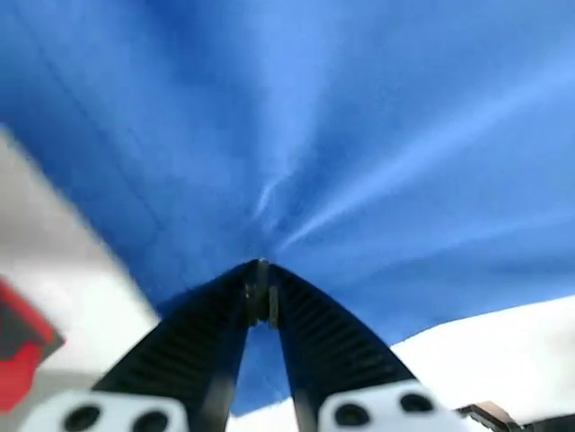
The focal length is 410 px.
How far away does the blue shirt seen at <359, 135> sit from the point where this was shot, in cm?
11.2 cm
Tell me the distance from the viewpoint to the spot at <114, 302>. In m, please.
0.122 m
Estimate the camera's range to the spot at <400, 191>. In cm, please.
12.3 cm
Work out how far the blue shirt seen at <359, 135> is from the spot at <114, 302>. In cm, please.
8.6 cm
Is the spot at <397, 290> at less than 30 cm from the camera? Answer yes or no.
Yes
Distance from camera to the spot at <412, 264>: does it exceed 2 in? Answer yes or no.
Yes
